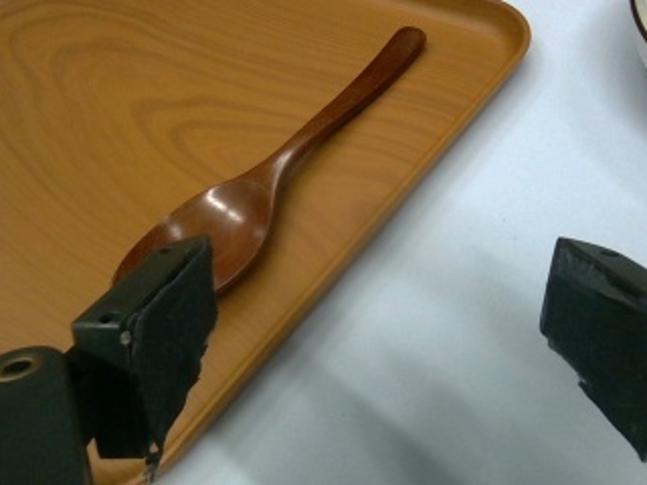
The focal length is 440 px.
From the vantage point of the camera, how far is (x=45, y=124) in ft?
0.784

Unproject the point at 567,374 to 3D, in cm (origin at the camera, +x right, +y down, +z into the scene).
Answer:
(7.2, 3.9, 12.7)

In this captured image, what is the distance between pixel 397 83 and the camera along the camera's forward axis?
0.206m

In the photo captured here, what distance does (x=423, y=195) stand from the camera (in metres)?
0.171

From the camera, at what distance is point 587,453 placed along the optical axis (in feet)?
0.381

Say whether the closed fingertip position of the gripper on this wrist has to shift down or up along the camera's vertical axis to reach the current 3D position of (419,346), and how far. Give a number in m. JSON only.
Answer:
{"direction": "down", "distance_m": 0.027}

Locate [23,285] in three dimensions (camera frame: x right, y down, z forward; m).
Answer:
(-0.121, 0.018, 0.180)

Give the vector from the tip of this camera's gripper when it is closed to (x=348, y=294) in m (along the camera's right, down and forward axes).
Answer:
(-0.003, 0.012, 0.041)

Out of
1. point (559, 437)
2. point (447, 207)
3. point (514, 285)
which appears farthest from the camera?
point (447, 207)

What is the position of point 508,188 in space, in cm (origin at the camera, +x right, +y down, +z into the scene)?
(7.1, -2.0, 16.6)

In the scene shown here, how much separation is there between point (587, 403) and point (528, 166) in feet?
0.294

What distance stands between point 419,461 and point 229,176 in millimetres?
133

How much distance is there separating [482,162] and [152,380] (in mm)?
149

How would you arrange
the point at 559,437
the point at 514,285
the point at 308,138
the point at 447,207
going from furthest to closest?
the point at 308,138
the point at 447,207
the point at 514,285
the point at 559,437

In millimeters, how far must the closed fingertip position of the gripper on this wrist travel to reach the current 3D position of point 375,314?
40

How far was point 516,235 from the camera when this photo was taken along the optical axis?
0.507ft

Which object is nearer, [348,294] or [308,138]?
[348,294]

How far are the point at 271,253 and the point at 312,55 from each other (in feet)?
0.398

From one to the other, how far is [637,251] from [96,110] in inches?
10.12

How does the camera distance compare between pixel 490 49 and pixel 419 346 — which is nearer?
pixel 419 346

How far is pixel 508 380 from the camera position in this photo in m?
0.130

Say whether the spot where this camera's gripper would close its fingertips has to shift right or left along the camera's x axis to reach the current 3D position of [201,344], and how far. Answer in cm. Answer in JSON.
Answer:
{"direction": "left", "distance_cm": 3.6}

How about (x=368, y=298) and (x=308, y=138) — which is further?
(x=308, y=138)

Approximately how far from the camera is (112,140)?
221 mm

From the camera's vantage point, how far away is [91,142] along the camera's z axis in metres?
0.223

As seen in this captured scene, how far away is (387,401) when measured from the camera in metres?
0.132
